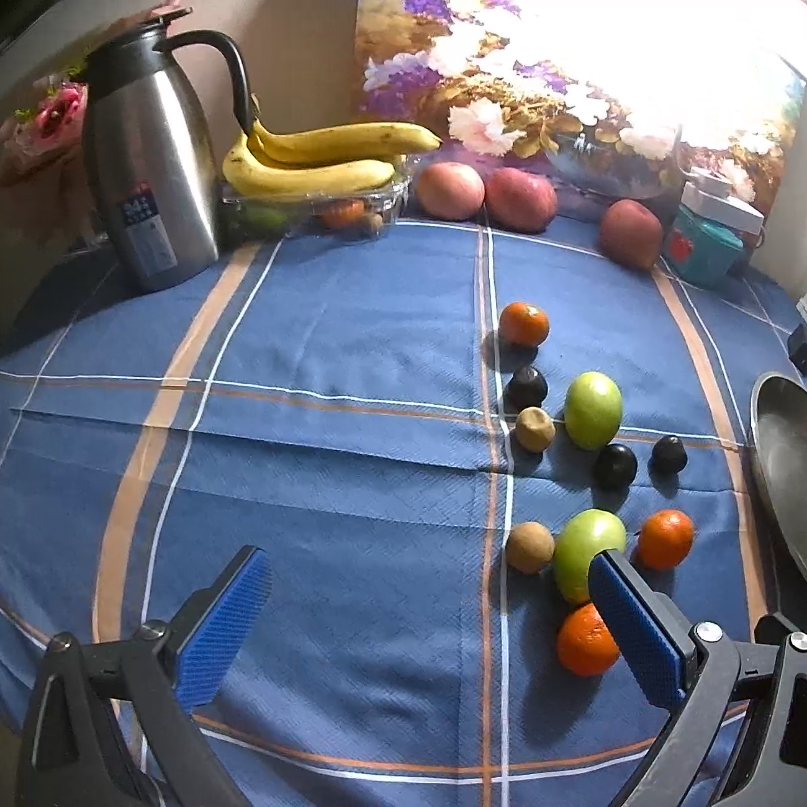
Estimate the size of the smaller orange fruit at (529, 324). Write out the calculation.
Real span ≈ 3.6 cm
Edge pixels: (499, 319), (549, 328)
Span in pixels = √((549 − 499)² + (328 − 319)²) = 51 px
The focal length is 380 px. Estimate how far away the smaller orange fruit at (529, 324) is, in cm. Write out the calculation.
Distance from the camera = focal length × real span / span in pixels = 380 × 3.6 / 51 = 26.8 cm
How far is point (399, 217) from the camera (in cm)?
35.3
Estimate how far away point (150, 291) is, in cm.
28.3
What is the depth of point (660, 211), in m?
0.36
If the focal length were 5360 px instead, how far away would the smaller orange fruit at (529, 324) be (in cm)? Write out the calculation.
Distance from the camera = focal length × real span / span in pixels = 5360 × 3.6 / 51 = 378.4 cm
